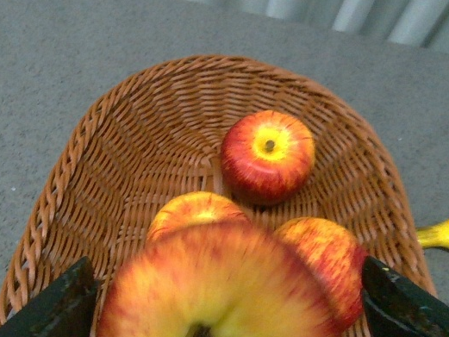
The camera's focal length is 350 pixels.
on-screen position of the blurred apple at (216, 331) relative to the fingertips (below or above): Below.
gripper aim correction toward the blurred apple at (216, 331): Left: 0.3 cm and down: 0.1 cm.
